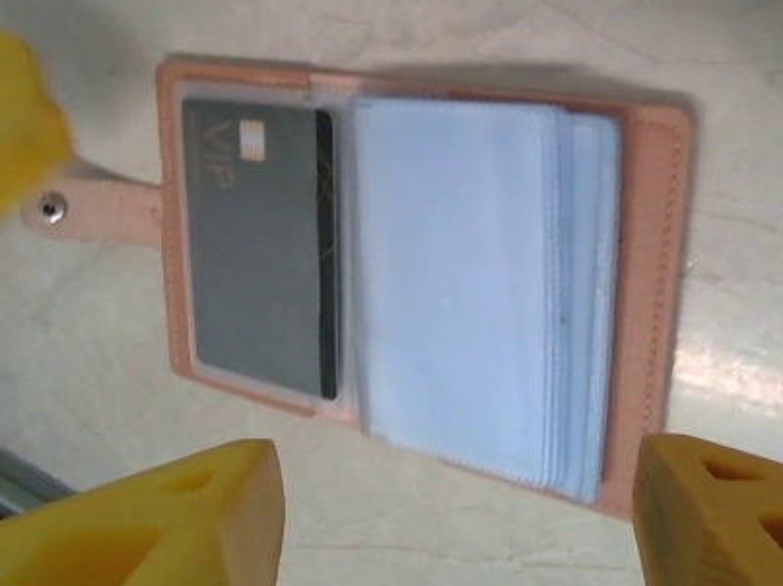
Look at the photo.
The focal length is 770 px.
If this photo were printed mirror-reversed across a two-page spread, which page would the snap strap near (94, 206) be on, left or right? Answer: right
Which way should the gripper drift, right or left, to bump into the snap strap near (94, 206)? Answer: left
